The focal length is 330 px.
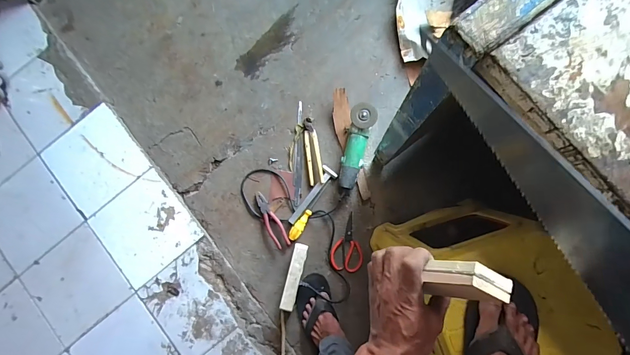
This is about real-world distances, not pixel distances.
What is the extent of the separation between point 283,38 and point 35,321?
4.032 feet

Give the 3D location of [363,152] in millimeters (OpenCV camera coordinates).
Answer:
(153, -77, 1034)

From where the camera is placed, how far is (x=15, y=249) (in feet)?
3.536

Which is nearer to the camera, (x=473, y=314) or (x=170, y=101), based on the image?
(x=473, y=314)

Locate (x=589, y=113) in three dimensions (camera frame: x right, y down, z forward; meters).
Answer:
(0.283, -0.066, 0.341)

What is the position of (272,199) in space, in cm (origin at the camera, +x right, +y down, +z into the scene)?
(-13.8, 7.2, 107.5)

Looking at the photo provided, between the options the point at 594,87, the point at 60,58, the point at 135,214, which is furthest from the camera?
the point at 60,58

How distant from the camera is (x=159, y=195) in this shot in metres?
1.105

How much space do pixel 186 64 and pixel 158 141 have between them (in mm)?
285

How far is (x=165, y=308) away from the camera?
3.465 ft

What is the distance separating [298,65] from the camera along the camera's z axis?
111.2cm

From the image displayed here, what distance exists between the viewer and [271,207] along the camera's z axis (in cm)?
106.9

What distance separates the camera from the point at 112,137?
3.739 feet

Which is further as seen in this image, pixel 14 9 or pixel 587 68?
pixel 14 9

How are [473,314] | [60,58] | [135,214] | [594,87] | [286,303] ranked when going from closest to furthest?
[594,87], [473,314], [286,303], [135,214], [60,58]

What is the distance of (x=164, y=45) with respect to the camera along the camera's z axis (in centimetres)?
116.6

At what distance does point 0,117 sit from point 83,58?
35.4 cm

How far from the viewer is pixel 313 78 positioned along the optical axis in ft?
3.615

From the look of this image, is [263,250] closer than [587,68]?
No

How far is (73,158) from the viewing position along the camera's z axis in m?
1.116

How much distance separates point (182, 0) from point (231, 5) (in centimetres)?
19.1

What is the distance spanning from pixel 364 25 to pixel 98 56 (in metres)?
0.960

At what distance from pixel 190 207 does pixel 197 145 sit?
0.206 meters
